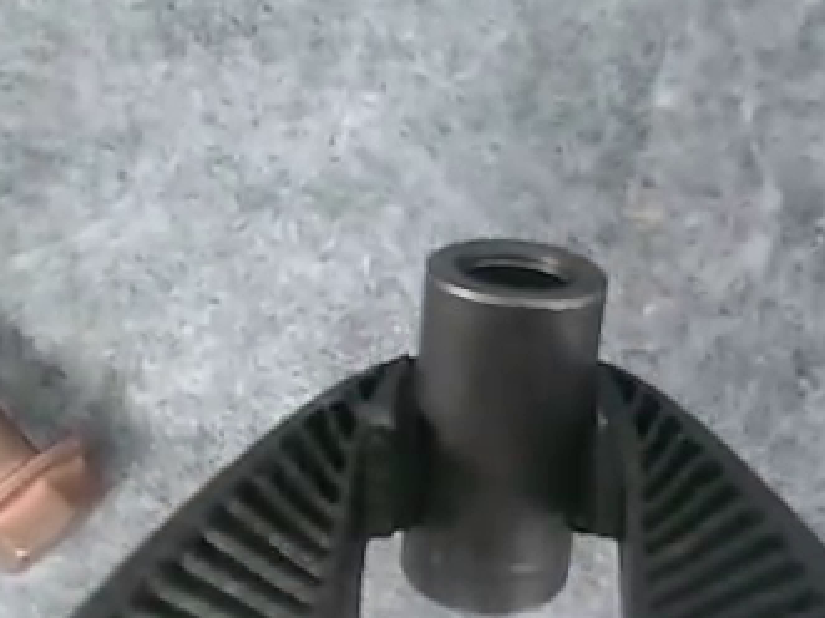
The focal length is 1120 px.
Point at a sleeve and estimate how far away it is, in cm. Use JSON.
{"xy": [512, 327], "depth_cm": 11.5}
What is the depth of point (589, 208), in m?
0.151
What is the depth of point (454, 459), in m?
0.119
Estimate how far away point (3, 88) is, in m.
0.153
